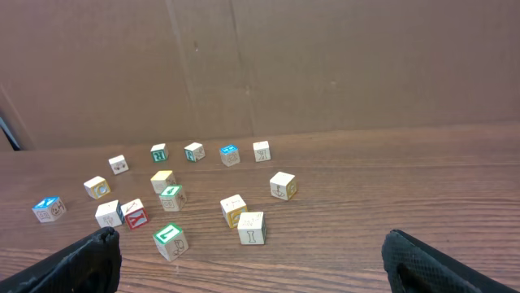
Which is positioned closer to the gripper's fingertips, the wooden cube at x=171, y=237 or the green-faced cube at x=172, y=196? the wooden cube
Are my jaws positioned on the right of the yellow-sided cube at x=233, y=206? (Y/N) Y
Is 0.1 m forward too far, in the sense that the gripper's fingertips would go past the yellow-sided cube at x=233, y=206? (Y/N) N
